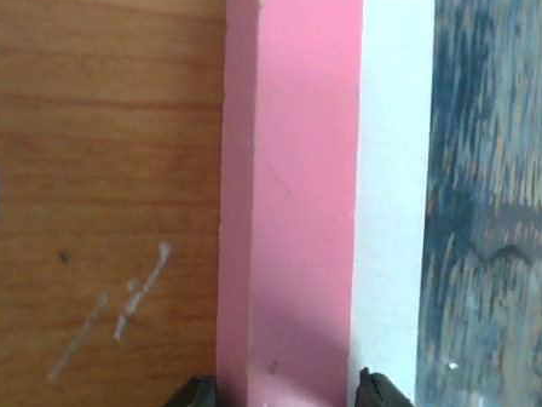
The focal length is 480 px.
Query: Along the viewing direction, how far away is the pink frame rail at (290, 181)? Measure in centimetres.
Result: 8.0 centimetres
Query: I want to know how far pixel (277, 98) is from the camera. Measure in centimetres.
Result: 7.9 centimetres
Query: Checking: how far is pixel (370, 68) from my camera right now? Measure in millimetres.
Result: 103 millimetres
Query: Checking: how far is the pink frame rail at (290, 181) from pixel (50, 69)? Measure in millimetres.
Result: 47 millimetres
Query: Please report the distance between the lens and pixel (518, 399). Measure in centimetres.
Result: 12.0 centimetres
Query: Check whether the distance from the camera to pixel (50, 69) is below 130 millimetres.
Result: yes
